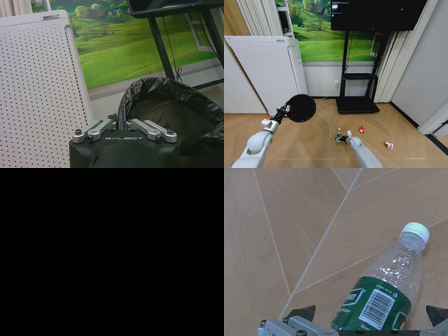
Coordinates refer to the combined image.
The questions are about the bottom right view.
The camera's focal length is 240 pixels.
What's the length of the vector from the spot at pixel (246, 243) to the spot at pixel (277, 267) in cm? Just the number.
8.3

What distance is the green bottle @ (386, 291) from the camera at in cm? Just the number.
21.0

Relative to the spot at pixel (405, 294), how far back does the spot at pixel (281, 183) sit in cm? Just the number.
24.4

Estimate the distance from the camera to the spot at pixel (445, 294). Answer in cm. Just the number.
25.0

